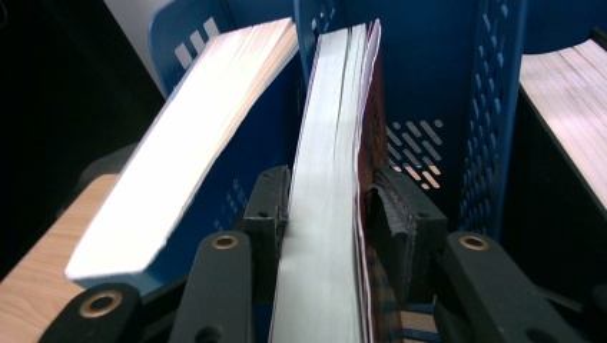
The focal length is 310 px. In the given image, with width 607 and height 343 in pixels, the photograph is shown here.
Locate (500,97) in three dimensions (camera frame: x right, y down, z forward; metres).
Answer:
(0.090, -0.033, 0.140)

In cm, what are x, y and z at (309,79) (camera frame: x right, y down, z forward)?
(0.3, -3.8, 13.0)

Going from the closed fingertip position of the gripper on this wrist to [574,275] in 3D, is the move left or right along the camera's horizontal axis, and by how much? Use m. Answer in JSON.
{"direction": "right", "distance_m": 0.087}

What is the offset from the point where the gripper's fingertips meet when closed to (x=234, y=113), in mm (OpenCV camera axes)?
(-36, -30, 13)

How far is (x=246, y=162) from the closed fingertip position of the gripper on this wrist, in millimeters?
36

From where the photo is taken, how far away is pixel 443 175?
0.283 metres

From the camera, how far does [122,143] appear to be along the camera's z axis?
1.610 m

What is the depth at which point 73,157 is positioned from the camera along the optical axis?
1.481m

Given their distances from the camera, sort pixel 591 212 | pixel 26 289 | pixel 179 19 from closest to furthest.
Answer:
pixel 591 212 → pixel 179 19 → pixel 26 289

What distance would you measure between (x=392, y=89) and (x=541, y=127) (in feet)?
0.411

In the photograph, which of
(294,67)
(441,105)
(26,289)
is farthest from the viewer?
(26,289)

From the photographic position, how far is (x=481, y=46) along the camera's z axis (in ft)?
0.582

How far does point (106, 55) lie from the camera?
1281 millimetres

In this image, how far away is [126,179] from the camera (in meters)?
0.111

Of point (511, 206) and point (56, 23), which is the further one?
point (56, 23)

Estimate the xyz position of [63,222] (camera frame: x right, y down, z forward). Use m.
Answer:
(-0.407, 0.087, 0.525)

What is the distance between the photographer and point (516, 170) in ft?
0.489

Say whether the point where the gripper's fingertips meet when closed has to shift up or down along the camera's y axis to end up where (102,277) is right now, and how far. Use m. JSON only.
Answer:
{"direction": "down", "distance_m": 0.022}

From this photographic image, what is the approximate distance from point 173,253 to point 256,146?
0.195 feet

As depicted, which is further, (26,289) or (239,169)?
(26,289)

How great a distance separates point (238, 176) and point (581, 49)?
17.1 cm

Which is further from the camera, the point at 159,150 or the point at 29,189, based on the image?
the point at 29,189

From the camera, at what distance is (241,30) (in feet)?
0.640

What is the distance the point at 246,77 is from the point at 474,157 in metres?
0.157

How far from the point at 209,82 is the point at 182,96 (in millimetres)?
15

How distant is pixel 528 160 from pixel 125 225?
6.25 inches

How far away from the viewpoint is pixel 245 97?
13.2 centimetres
